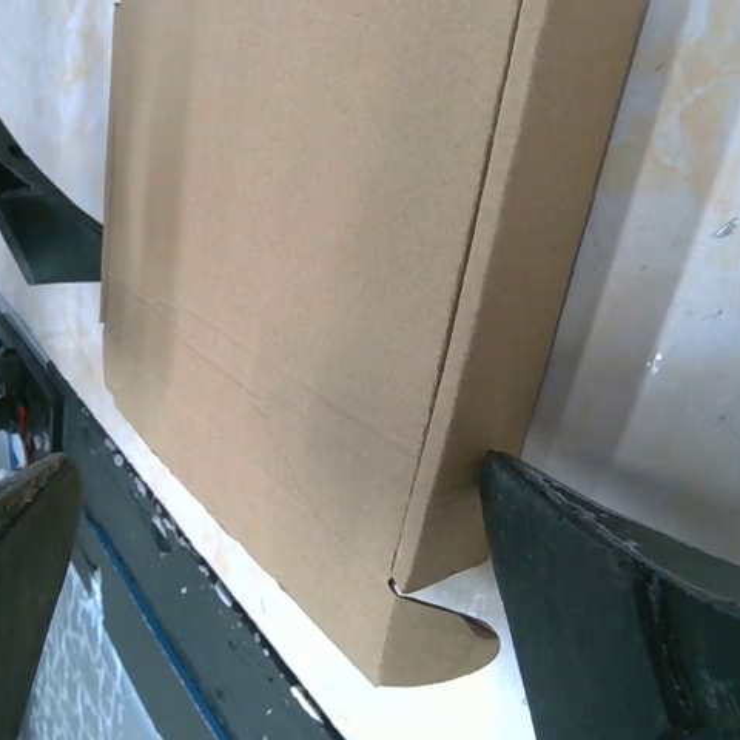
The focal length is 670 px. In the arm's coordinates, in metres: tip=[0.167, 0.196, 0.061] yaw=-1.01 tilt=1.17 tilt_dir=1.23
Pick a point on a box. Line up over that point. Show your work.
Box: at (358, 142)
Going straight down, the gripper lands at: (346, 457)
Error right in the image ≈ 0.007 m
Error up in the image ≈ 0.071 m
Image right, in the arm's axes = (cos(yaw), sin(yaw)) = (cos(-1.01), sin(-1.01)) = (0.532, -0.847)
Image up, in the arm's axes = (-sin(yaw), cos(yaw)) = (0.847, 0.532)
Move = error right · image right + error up · image up = 0.007 · (0.532, -0.847) + 0.071 · (0.847, 0.532) = (0.064, 0.032) m
New position = tip + move = (0.167, 0.196) + (0.064, 0.032) = (0.231, 0.228) m
Distance to move = √(0.064² + 0.032²) = 0.072 m
Lined up before the move (within 0.02 m)? 0.072 ≥ 0.02, so no
